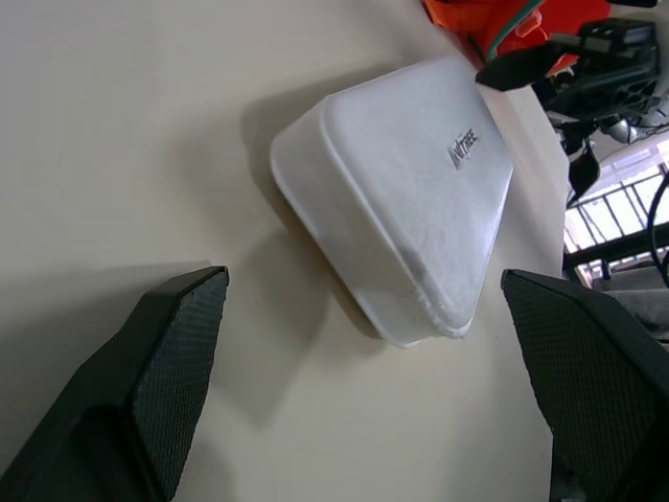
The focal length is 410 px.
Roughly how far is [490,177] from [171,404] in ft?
0.56

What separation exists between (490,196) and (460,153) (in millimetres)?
26

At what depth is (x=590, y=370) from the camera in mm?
69

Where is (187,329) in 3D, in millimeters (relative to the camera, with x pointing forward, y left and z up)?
(74, 26, -14)

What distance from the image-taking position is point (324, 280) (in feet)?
0.43

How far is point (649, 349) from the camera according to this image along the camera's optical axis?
0.06 meters

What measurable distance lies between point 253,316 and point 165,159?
4.6 centimetres

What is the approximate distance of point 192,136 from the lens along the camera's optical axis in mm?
113

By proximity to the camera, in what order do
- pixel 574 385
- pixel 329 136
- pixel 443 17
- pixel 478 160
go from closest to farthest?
pixel 574 385
pixel 329 136
pixel 478 160
pixel 443 17

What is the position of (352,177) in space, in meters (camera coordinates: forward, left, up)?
(0.108, -0.005, 0.020)

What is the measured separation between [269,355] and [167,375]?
0.141 ft

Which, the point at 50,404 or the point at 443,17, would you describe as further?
the point at 443,17

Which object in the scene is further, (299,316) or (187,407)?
(299,316)

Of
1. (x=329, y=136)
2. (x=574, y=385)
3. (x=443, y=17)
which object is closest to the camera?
(x=574, y=385)

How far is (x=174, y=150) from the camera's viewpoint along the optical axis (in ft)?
0.35

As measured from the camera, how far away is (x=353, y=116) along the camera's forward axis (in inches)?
4.53

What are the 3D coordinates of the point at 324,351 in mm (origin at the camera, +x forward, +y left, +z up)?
(122, 3, -29)

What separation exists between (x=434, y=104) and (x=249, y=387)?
0.442 ft

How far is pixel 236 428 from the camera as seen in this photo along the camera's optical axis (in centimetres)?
9.4

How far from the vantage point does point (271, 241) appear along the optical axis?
121 mm

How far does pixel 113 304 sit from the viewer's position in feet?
0.28

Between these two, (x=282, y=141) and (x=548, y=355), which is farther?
(x=282, y=141)
